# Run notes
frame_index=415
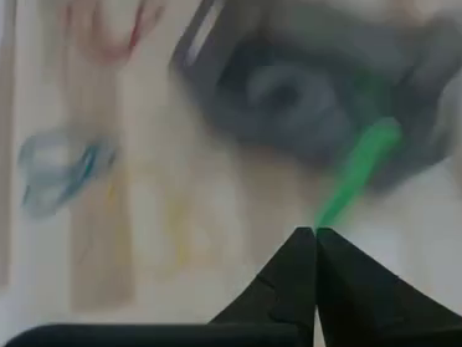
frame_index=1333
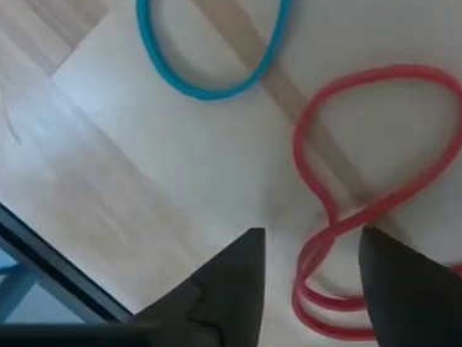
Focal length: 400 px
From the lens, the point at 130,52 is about 3.5in away.
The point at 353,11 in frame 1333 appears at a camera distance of 2.8in.
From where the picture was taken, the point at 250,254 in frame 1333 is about 3.4in away.
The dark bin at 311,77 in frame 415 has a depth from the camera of 14.2in.
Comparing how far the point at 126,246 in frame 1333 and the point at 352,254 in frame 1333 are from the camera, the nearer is the point at 352,254 in frame 1333.
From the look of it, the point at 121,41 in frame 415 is 15.3in from the camera.
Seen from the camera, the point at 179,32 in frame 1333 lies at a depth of 3.3in.
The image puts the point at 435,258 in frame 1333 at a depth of 3.9in.
